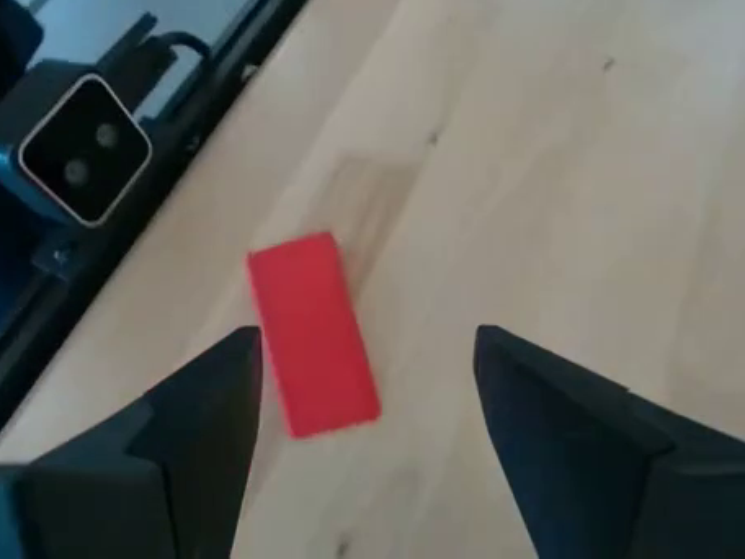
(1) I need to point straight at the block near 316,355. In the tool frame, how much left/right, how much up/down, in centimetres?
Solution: left 1.5 centimetres, down 2.8 centimetres
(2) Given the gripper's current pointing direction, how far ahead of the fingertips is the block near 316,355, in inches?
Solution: 1.8 inches
